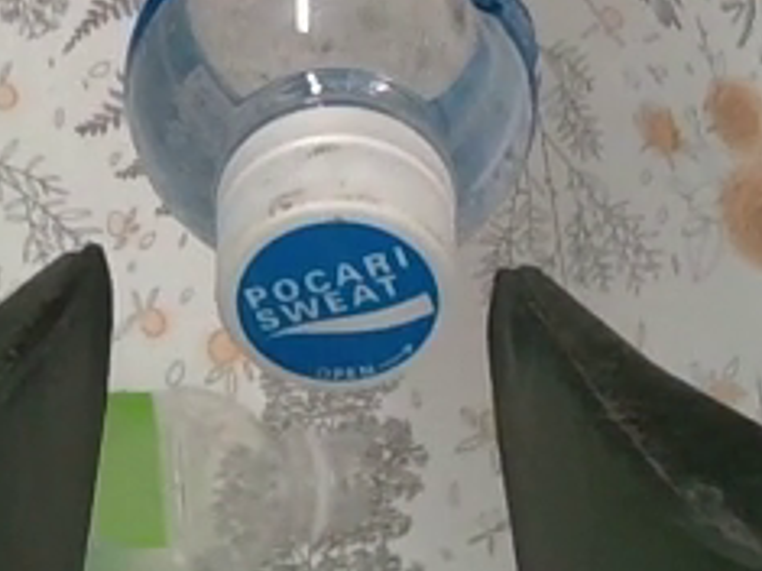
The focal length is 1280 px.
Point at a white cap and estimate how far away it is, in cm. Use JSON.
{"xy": [332, 206], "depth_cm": 14.6}
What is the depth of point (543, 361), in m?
0.113
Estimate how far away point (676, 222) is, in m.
0.482
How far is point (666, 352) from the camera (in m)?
0.462
